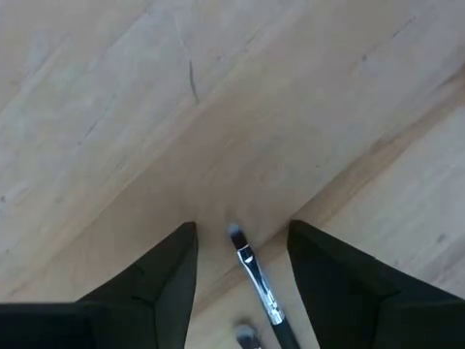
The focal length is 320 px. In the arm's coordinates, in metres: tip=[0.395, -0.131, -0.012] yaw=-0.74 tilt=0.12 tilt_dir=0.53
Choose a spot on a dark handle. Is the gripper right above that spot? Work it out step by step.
Dark handle: pixel (283, 333)
Spot straight below the gripper: (238, 233)
Gap right in the image: about 0.013 m
Gap up in the image: about -0.027 m
Image right, in the arm's axes = (cos(yaw), sin(yaw)) = (cos(-0.74), sin(-0.74)) = (0.738, -0.674)
Image up, in the arm's axes = (-sin(yaw), cos(yaw)) = (0.674, 0.738)
Move = gap right * image right + gap up * image up = 0.013 * (0.738, -0.674) + (-0.027) * (0.674, 0.738) = (-0.009, -0.029) m
New position = tip + move = (0.395, -0.131) + (-0.009, -0.029) = (0.386, -0.160) m
Distance to move = sqrt((-0.009)^2 + (-0.029)^2) = 0.030 m
Lined up (within 0.02 m)? 0.030 >= 0.02, so no
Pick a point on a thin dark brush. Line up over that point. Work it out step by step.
Thin dark brush: pixel (236, 234)
Spot straight below the gripper: (238, 233)
Gap right in the image: about -0.003 m
Gap up in the image: about 0.006 m
Image right, in the arm's axes = (cos(yaw), sin(yaw)) = (cos(-0.74), sin(-0.74)) = (0.738, -0.674)
Image up, in the arm's axes = (-sin(yaw), cos(yaw)) = (0.674, 0.738)
Move = gap right * image right + gap up * image up = -0.003 * (0.738, -0.674) + 0.006 * (0.674, 0.738) = (0.002, 0.006) m
New position = tip + move = (0.395, -0.131) + (0.002, 0.006) = (0.397, -0.125) m
Distance to move = sqrt(0.002^2 + 0.006^2) = 0.006 m
Lined up to begin with (within 0.02 m)? 0.006 < 0.02, so yes
